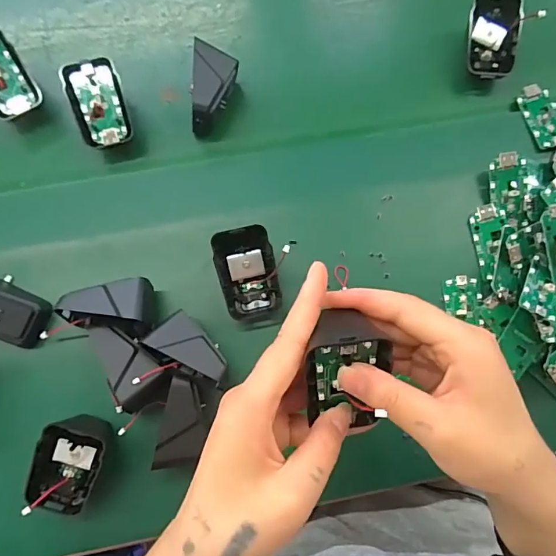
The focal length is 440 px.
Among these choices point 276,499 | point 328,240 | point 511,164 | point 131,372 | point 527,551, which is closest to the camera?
point 276,499

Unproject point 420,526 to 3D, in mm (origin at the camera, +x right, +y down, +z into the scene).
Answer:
(135, 235, 392)

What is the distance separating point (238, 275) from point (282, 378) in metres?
0.164

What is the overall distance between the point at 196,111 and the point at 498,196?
264mm

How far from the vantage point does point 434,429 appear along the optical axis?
0.202 meters

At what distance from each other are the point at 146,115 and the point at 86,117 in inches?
2.06

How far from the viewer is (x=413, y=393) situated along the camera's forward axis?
211 millimetres

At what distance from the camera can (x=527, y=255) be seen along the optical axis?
35.1 centimetres

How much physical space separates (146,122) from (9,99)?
11.0cm

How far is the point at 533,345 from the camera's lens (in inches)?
13.18

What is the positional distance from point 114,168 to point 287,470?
32.6cm

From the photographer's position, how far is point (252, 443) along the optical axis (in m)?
0.201

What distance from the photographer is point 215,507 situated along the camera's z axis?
20.1 centimetres

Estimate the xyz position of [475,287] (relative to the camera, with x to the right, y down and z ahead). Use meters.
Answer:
(0.168, 0.009, 0.362)

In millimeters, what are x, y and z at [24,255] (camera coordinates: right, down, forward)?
(-212, -17, 395)

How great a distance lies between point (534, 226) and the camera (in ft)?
1.142

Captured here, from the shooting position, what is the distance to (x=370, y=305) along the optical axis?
0.231 meters

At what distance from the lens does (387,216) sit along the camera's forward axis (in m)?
0.426

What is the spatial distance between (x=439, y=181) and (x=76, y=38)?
1.203ft

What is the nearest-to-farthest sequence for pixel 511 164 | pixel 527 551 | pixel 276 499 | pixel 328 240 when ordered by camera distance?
pixel 276 499 < pixel 527 551 < pixel 511 164 < pixel 328 240

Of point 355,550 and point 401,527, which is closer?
point 355,550

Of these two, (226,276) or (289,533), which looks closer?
(289,533)
